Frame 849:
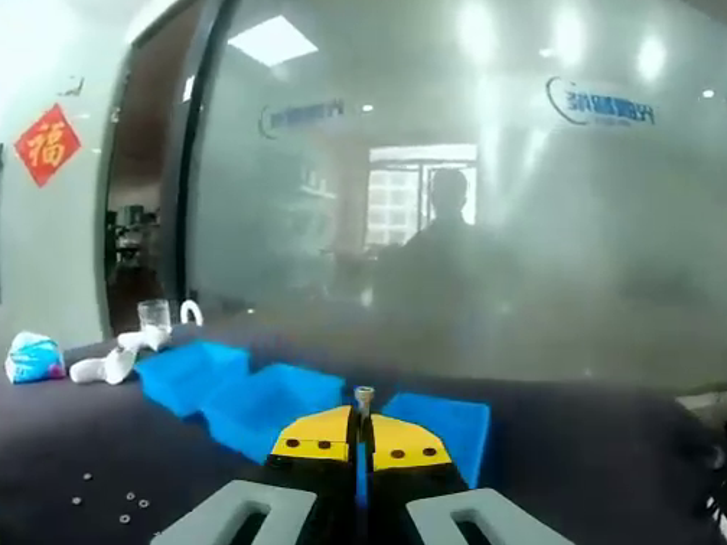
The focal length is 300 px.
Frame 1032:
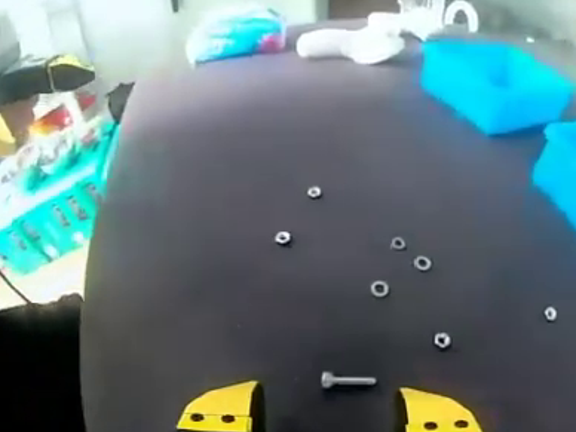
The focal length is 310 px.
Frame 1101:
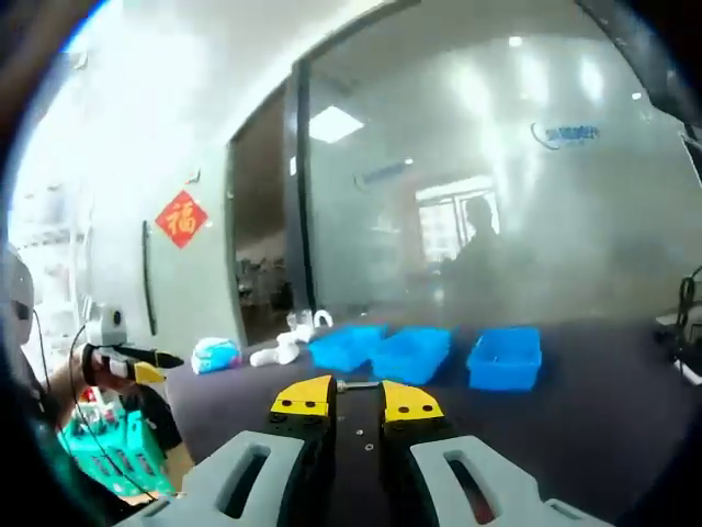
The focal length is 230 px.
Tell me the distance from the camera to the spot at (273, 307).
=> 1453 mm
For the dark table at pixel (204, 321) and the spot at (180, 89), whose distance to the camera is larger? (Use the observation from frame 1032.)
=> The spot at (180, 89)
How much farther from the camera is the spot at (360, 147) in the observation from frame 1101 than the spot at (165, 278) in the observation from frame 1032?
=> 625 mm
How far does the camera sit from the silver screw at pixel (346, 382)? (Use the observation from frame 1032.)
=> 126 mm
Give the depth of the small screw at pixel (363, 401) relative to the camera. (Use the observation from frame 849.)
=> 113 mm
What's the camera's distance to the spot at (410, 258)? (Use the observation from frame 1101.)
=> 739 mm
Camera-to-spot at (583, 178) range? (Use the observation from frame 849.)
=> 406 mm
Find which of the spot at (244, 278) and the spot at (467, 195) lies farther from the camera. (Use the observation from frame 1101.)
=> The spot at (244, 278)
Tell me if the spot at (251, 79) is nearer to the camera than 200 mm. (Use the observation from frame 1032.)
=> No
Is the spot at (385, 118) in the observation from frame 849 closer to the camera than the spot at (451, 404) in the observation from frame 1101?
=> No
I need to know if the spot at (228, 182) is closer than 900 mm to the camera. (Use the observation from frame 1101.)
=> No
